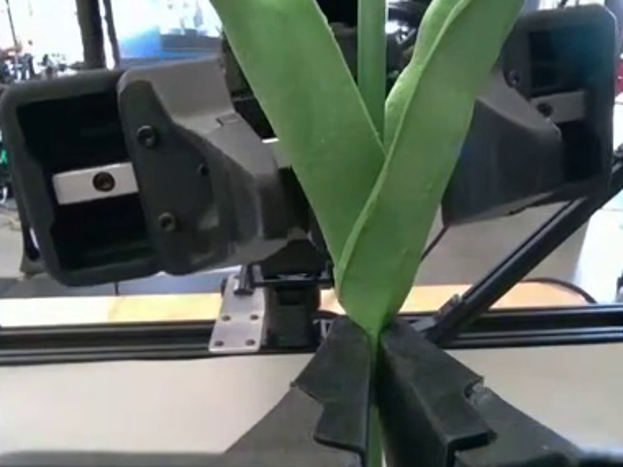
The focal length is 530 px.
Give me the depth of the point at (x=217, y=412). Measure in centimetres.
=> 44.4
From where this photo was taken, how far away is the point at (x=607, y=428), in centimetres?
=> 40.9
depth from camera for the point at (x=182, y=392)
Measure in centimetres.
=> 47.1
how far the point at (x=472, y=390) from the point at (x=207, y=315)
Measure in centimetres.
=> 56.6
